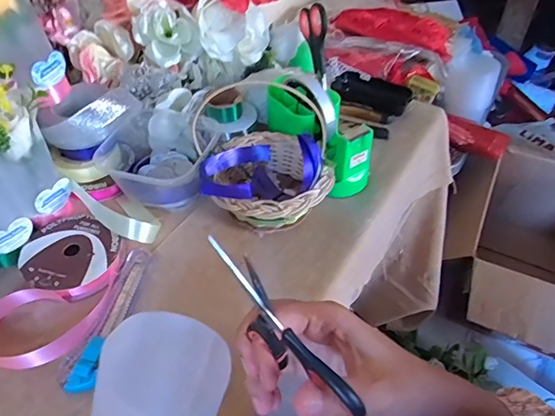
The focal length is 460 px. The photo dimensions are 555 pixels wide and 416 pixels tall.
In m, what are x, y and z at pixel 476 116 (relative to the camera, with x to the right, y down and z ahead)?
(0.434, -0.201, 0.996)

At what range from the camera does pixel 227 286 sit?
435mm

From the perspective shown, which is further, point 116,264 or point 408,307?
point 408,307

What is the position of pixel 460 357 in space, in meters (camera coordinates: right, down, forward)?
(0.332, 0.271, 0.827)

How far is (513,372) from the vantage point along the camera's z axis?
80.5cm

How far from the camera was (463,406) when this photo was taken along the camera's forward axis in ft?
0.956

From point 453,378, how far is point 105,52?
53.0 centimetres

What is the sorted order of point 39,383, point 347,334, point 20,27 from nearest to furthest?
point 347,334 < point 39,383 < point 20,27

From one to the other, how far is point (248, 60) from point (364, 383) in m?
0.496

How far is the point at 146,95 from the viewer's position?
549 millimetres

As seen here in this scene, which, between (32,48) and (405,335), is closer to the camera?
(32,48)

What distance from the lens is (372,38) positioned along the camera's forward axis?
101.8 centimetres

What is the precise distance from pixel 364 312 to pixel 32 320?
1.920ft

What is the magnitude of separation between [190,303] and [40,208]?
0.631 feet

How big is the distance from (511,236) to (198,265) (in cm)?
86.1

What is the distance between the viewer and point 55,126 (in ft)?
1.598

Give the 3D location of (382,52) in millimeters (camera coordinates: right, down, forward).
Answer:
(231, -342, 1002)

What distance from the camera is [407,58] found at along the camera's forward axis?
973 millimetres

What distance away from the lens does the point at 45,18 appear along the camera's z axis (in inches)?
21.27

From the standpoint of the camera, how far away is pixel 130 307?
0.423 meters

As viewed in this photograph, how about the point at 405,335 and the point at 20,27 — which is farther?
the point at 405,335

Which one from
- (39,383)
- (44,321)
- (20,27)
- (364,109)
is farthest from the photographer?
(364,109)

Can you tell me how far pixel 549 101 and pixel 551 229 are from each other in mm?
700
